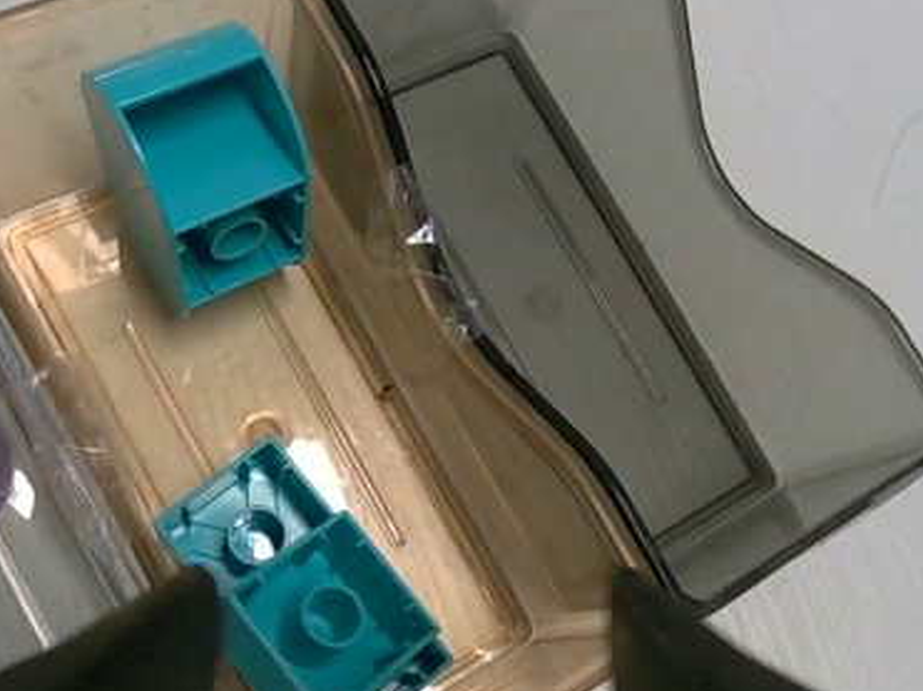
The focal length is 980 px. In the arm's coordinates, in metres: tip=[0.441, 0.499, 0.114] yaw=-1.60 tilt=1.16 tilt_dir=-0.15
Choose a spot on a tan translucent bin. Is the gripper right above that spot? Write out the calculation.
Tan translucent bin: at (339, 356)
Where the gripper would land: (361, 622)
Error right in the picture ≈ -0.001 m
Error up in the picture ≈ 0.071 m
Picture right, in the arm's axes = (cos(yaw), sin(yaw)) = (cos(-1.60), sin(-1.60)) = (-0.029, -1.000)
Picture up, in the arm's axes = (-sin(yaw), cos(yaw)) = (1.000, -0.029)
Move = error right × picture right + error up × picture up = -0.001 × (-0.029, -1.000) + 0.071 × (1.000, -0.029) = (0.071, -0.001) m
Target = tip + move = (0.441, 0.499) + (0.071, -0.001) = (0.512, 0.498) m
Length of the move = √(0.071² + (-0.001)²) = 0.071 m
Lined up (within 0.02 m)? 0.071 ≥ 0.02, so no
